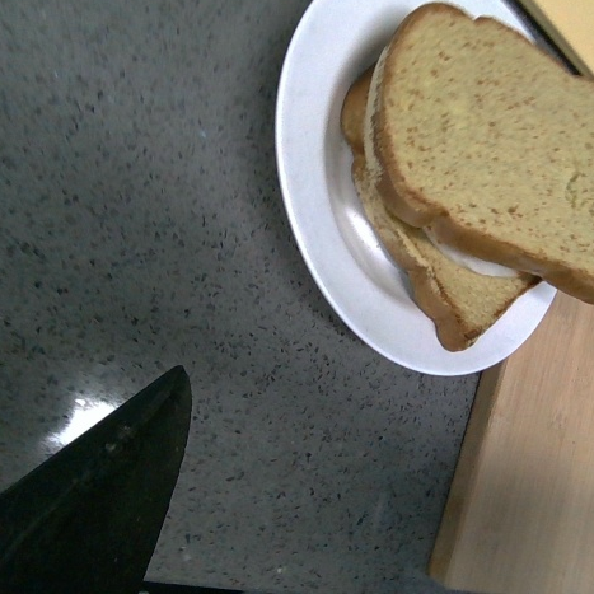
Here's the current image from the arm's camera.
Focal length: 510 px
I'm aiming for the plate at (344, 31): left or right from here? Left.
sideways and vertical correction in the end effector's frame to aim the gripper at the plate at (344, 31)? Left: 0.5 in / up: 2.3 in.
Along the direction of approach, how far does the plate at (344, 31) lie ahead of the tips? Approx. 6.5 in.
